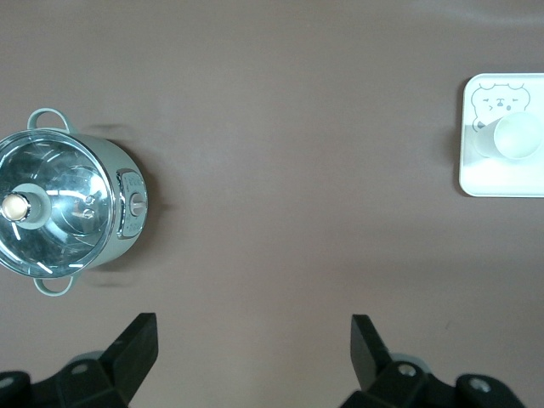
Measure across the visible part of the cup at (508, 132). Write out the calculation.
True span: about 7.3 cm
Edge pixels: (508, 115), (508, 158)
Span in pixels = 158 - 115 = 43 px
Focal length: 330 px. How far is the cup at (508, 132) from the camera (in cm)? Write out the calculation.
Distance from the camera = focal length * true span / span in pixels = 330 * 7.3 / 43 = 56.0 cm
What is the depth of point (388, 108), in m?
0.611
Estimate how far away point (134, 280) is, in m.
0.664
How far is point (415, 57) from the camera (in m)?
0.601
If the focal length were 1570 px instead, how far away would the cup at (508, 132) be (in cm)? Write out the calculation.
Distance from the camera = focal length * true span / span in pixels = 1570 * 7.3 / 43 = 266.5 cm
